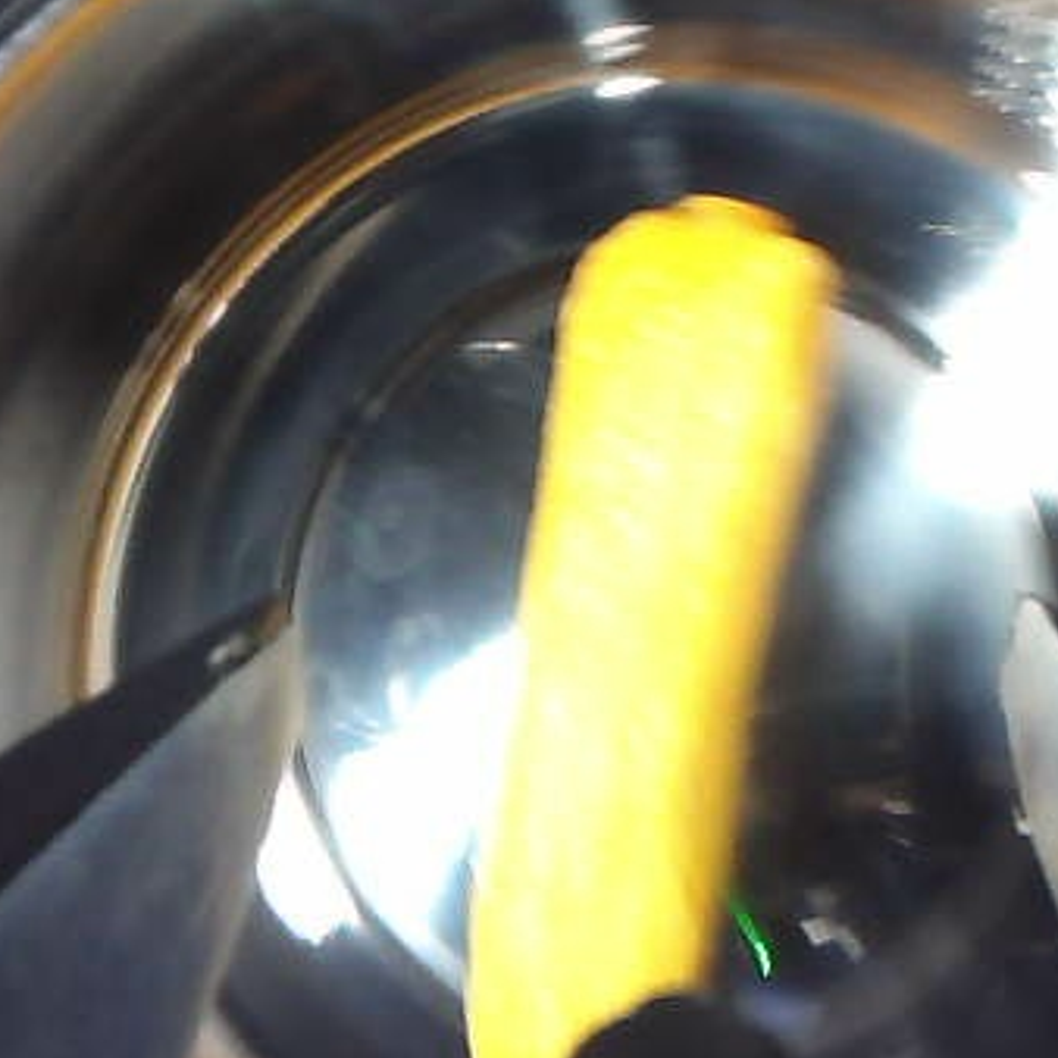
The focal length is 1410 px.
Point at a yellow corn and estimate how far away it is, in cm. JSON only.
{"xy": [658, 552], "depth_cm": 19.6}
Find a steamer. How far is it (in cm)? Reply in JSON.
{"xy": [1, 239], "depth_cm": 19.5}
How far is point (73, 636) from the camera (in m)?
0.217
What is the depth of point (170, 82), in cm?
20.5
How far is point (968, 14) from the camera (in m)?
0.205
